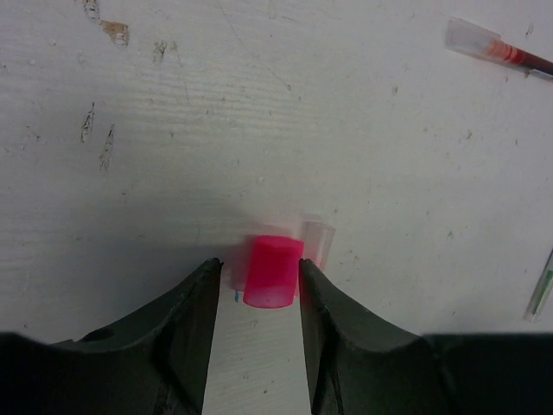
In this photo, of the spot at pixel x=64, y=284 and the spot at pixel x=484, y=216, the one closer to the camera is the spot at pixel x=64, y=284.
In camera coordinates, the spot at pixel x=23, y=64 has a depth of 0.10 meters.
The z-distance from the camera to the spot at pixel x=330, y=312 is 0.09 meters.
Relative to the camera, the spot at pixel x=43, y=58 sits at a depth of 0.11 meters.
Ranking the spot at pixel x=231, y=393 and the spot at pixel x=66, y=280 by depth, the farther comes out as the spot at pixel x=231, y=393.
